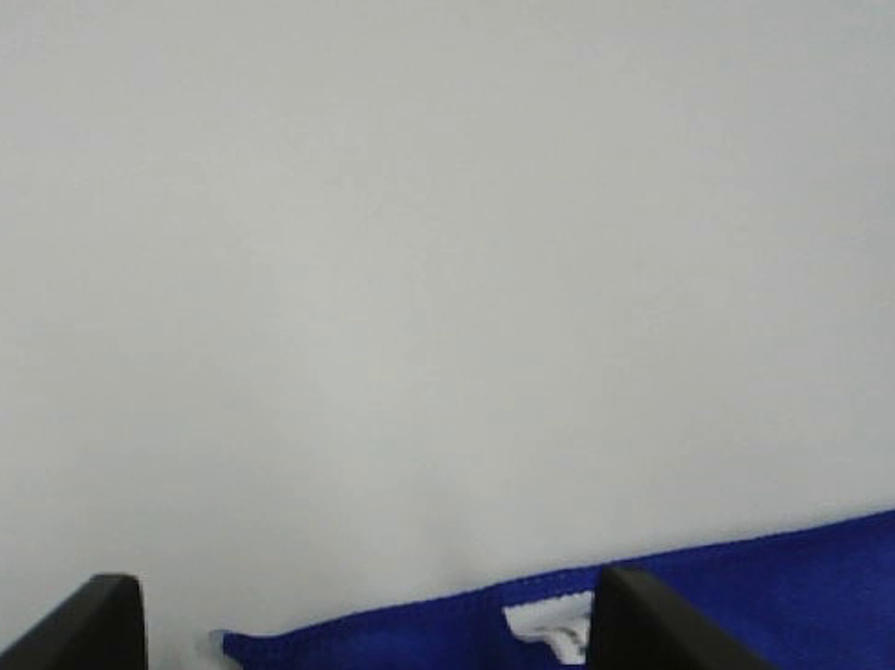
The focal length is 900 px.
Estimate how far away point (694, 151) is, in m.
0.329
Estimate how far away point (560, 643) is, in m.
0.203
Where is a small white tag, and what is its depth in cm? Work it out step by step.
Position in the image: (549, 628)
Endpoints: (547, 600), (560, 662)
Size in the image = √((560 − 547)² + (662 − 600)²) = 63 px
Real size ≈ 1.4 cm
Depth = focal length × real size ÷ size in the image = 900 × 1.4 ÷ 63 = 20.0 cm
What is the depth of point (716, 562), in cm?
22.8
